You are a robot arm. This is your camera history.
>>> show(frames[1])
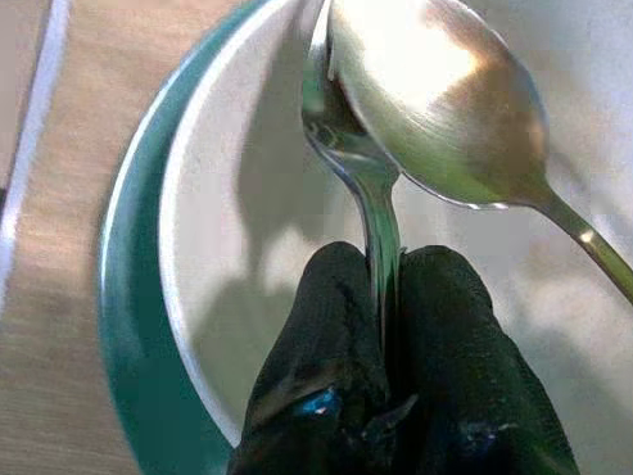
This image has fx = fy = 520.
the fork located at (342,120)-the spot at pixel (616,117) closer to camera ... the fork located at (342,120)
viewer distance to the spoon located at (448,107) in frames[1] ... 0.115 metres
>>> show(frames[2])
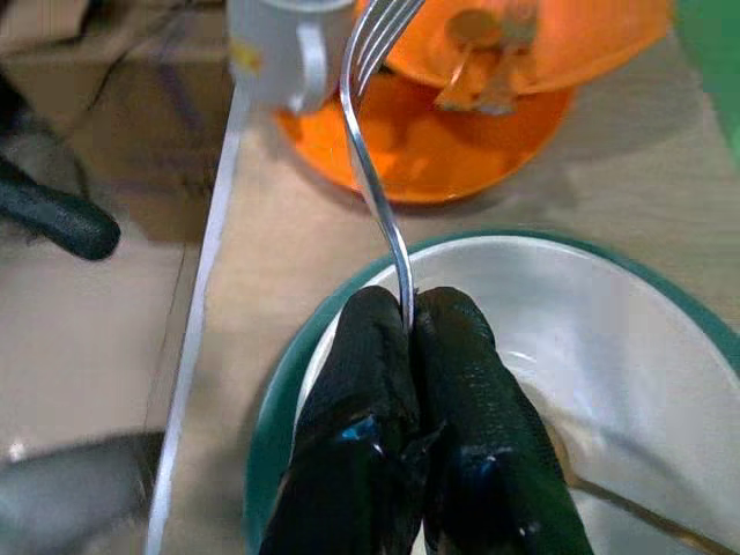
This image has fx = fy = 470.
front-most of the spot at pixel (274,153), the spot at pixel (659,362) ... the spot at pixel (659,362)
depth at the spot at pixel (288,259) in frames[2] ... 0.267 metres
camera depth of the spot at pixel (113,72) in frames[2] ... 0.613 metres
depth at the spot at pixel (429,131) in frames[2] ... 0.300 metres
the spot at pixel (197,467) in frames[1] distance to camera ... 0.152 metres
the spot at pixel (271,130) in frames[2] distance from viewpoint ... 0.315 metres
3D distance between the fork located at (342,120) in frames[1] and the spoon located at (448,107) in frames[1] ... 0.024 metres
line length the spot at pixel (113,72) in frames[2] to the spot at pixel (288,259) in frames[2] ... 0.519 metres
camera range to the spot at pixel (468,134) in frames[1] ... 0.116 metres
